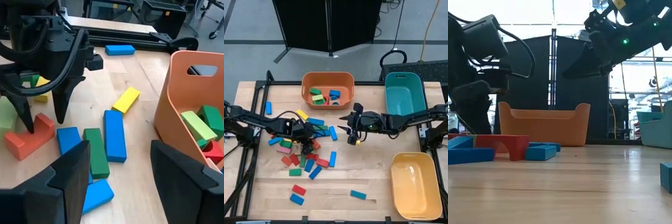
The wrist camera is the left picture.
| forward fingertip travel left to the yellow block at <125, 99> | 25 centimetres |
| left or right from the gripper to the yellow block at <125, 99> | Right |
